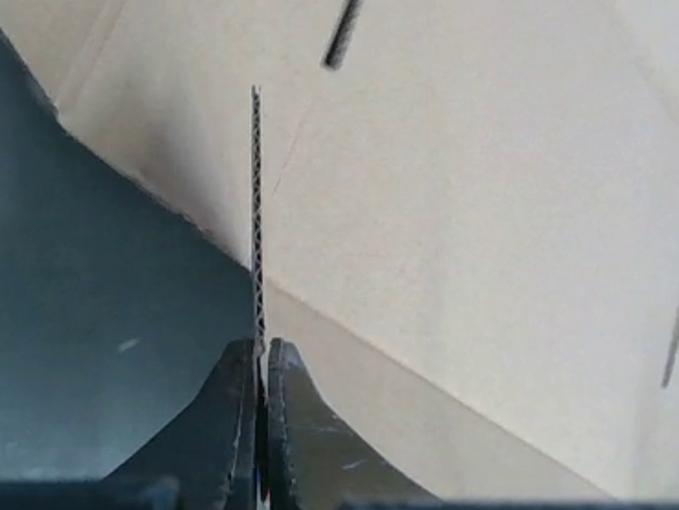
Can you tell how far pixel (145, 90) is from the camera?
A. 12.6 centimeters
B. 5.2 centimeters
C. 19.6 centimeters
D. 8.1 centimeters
C. 19.6 centimeters
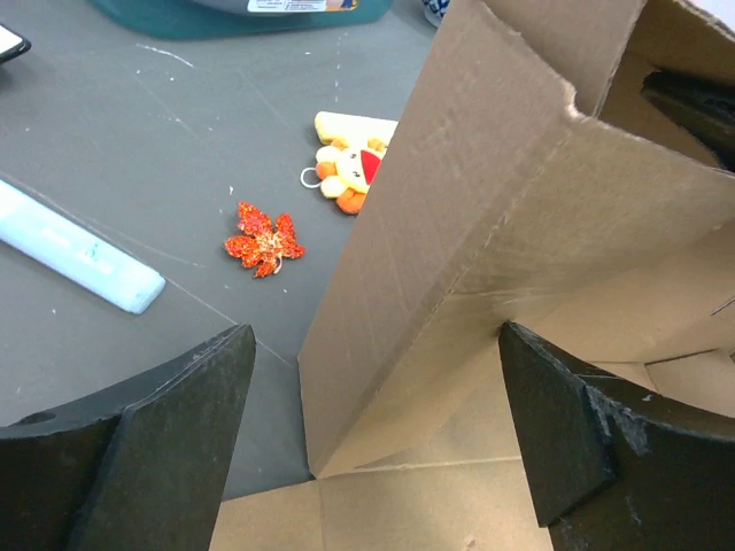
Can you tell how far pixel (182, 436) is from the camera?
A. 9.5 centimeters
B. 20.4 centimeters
A. 9.5 centimeters
